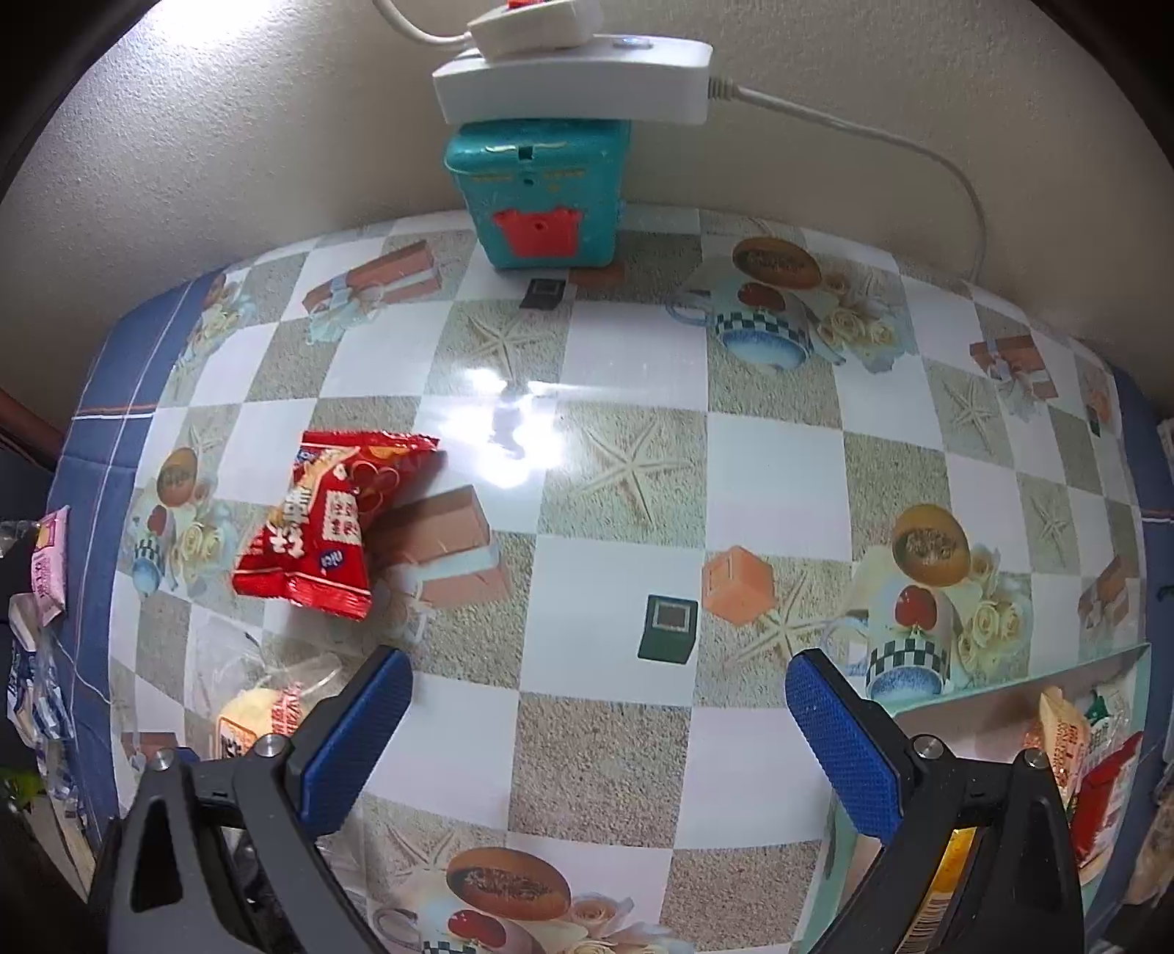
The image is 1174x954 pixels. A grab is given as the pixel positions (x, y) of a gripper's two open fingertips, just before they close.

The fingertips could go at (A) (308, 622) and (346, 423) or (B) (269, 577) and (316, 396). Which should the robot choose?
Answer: A

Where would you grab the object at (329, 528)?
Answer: [[324, 627], [357, 423]]

